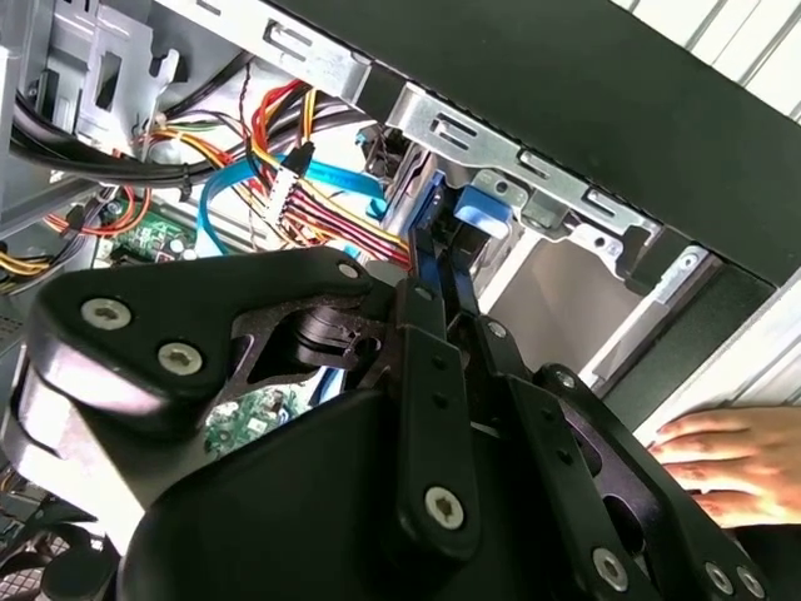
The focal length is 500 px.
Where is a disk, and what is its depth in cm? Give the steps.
Position in the image: (479, 208)
Edges: (457, 198), (508, 224)
Size in pixels = sqrt((508 - 457)^2 + (224 - 198)^2) = 57 px
Physical size ≈ 1.7 cm
Depth = focal length * physical size / size in pixels = 500 * 1.7 / 57 = 14.9 cm
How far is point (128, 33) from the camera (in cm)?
21.7
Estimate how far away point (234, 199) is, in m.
0.308
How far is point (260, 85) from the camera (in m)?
0.278
